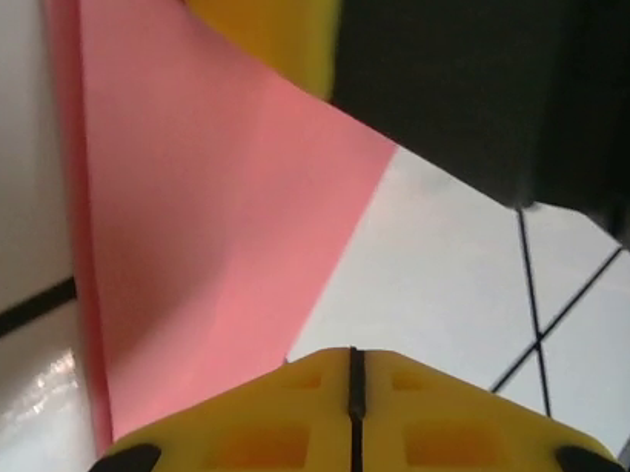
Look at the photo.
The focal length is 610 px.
Side of the pink sheet at pixel (223,185) with respect to the end effector: left or right?
Left.
How far to go forward till I'm level with the pink sheet at pixel (223,185) in m? No need to be exact.
Approximately 0.04m.
